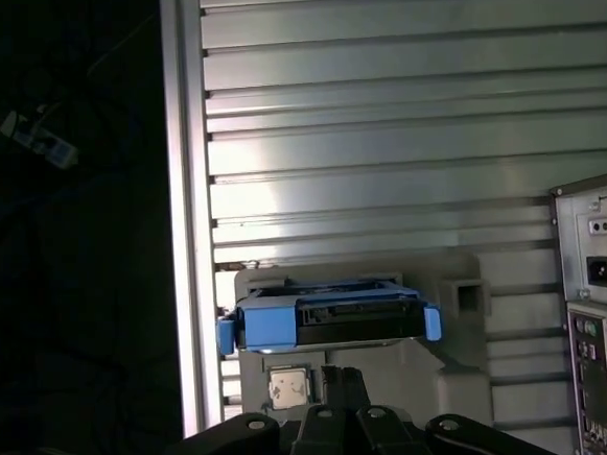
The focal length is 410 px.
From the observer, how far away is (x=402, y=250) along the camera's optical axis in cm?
37.3

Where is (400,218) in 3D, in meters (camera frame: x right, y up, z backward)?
(0.088, 0.008, -0.374)

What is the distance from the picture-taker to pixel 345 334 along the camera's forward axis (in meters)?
0.216

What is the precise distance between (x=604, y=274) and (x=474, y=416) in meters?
0.192

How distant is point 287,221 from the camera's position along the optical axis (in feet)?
1.235

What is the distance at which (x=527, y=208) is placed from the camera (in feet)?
1.219

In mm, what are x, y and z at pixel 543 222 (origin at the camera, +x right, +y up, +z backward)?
(220, 4, -370)

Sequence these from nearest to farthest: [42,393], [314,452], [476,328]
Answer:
[314,452] → [476,328] → [42,393]

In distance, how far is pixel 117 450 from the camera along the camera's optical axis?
119.9cm

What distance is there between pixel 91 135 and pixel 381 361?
3.897ft

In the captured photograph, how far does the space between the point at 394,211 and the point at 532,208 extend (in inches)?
4.99

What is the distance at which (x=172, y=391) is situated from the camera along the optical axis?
1199 mm

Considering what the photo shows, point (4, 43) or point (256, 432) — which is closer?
point (256, 432)

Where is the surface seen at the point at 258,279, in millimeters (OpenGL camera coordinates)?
(-38, -44, -352)

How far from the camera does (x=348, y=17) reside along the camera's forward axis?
1.261 ft

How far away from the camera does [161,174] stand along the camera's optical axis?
123.0 centimetres

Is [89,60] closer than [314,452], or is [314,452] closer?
[314,452]

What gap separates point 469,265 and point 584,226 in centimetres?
10.0

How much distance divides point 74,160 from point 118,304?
0.446 m

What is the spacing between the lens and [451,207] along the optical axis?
373 millimetres

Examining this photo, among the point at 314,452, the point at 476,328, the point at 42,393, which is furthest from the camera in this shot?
the point at 42,393

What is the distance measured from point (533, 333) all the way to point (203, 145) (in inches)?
13.55

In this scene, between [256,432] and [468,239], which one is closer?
[256,432]
